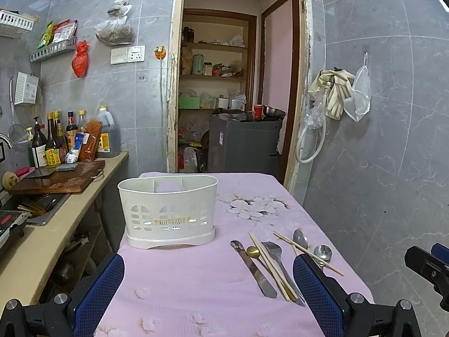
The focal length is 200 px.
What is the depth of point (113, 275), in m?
0.091
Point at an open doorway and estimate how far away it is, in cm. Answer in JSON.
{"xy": [231, 98], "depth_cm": 207.4}
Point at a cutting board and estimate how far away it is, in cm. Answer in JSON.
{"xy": [59, 177], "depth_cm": 59.2}
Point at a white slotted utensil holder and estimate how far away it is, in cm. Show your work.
Position in the image: (168, 212)
Edges: (123, 212), (214, 206)
Apparent span = √((214 − 123)² + (212 − 206)²) = 91 px
True span ≈ 17.6 cm
Distance = focal length × true span / apparent span = 200 × 17.6 / 91 = 38.7 cm
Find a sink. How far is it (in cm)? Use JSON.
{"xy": [43, 205], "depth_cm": 47.6}
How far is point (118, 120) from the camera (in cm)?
89.5
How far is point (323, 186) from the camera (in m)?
1.032
